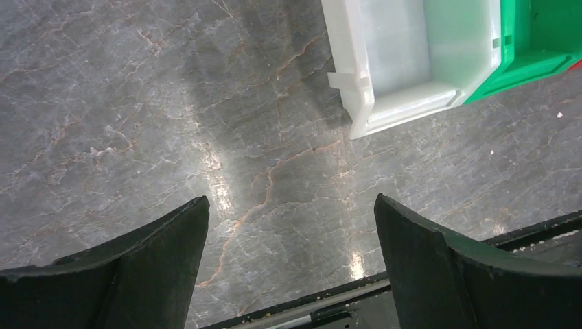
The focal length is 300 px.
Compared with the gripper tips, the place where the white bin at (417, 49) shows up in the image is higher.
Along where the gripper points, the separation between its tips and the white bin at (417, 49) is 0.196 metres.
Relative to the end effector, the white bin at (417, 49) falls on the right.
